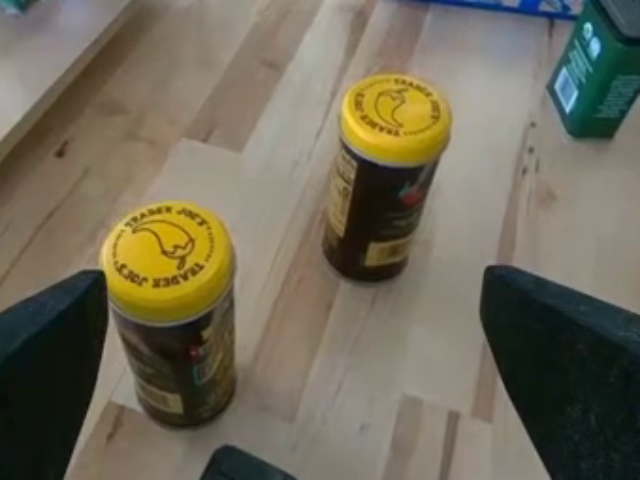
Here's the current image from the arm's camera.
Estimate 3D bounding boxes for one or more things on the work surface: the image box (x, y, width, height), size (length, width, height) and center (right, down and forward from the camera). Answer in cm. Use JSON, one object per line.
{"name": "yellow-lidded spice jar", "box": [322, 73, 130, 209], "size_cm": [4.7, 4.1, 11.0], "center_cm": [2.7, -2.2, 31.4]}

